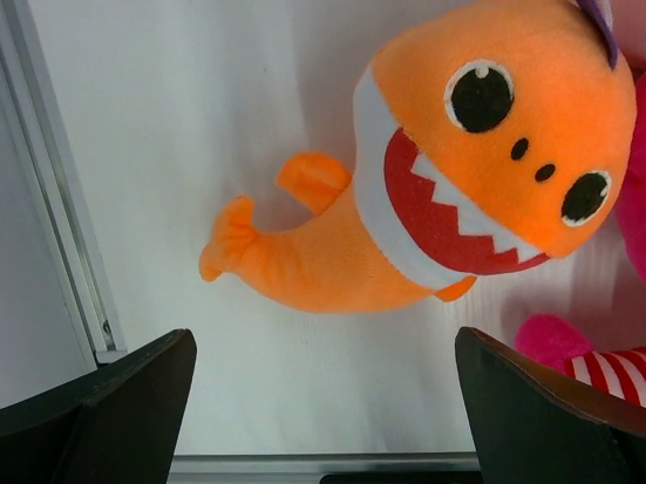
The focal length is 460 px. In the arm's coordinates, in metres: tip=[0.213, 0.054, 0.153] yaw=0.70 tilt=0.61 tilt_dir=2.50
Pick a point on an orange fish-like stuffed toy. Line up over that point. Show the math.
Orange fish-like stuffed toy: at (495, 110)
Going straight down, the gripper lands at: (350, 275)
Error right in the image: about 0.054 m
Error up in the image: about 0.072 m
Image right, in the arm's axes = (cos(yaw), sin(yaw)) = (cos(0.70), sin(0.70)) = (0.765, 0.644)
Image up, in the arm's axes = (-sin(yaw), cos(yaw)) = (-0.644, 0.765)
Move = error right * image right + error up * image up = 0.054 * (0.765, 0.644) + 0.072 * (-0.644, 0.765) = (-0.005, 0.090) m
Goal = tip + move = (0.213, 0.054) + (-0.005, 0.090) = (0.208, 0.144) m
Length of the move = sqrt((-0.005)^2 + 0.090^2) = 0.090 m
Lined up already (within 0.02 m)? 0.090 >= 0.02, so no
